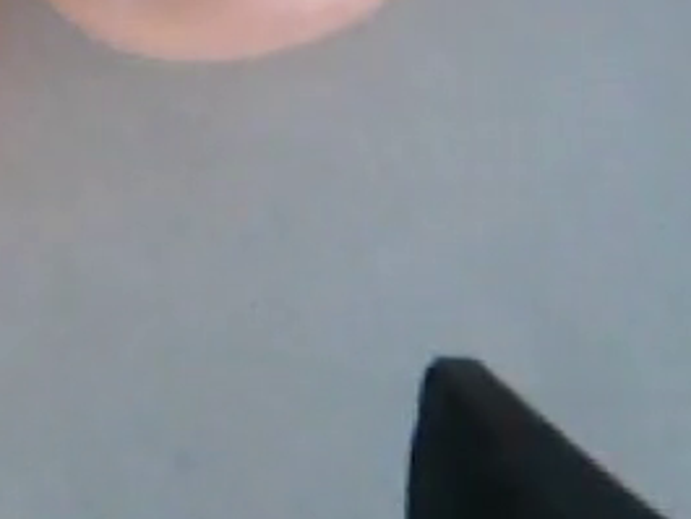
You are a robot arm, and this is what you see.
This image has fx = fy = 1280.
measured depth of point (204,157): 19 centimetres
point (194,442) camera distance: 19 centimetres
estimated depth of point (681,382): 20 centimetres
